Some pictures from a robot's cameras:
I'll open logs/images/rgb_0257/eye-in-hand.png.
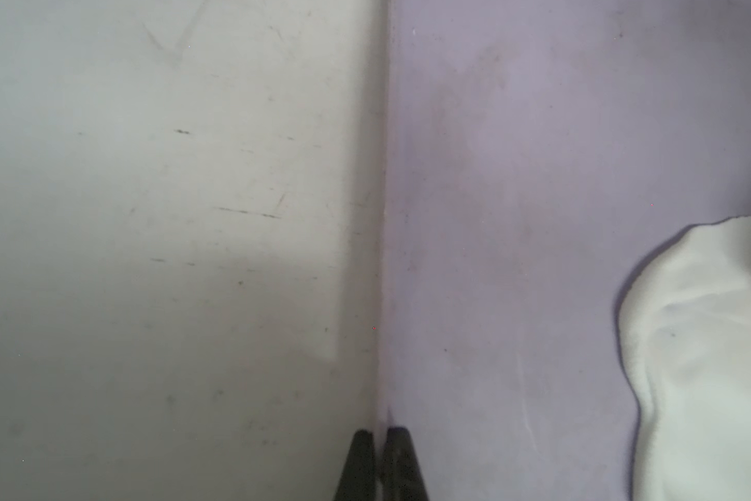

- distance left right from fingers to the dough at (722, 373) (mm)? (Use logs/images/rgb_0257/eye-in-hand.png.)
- Right: 117 mm
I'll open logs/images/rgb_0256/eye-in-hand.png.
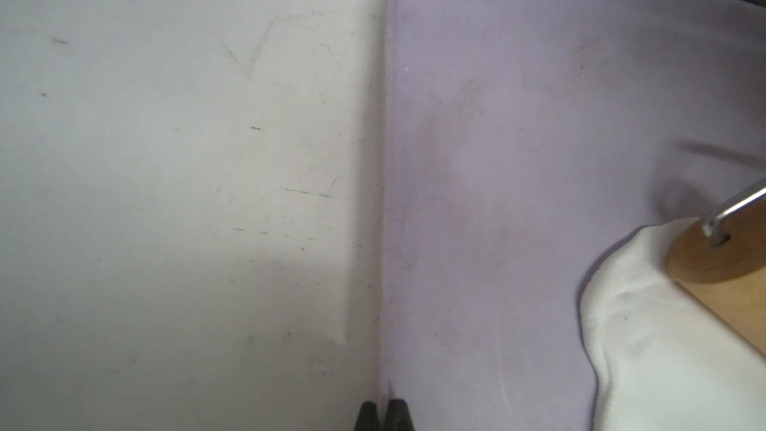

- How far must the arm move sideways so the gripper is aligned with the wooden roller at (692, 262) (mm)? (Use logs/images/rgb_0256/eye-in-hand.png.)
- Right: 122 mm
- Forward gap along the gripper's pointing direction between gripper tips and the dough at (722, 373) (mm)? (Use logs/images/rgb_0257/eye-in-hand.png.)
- 24 mm
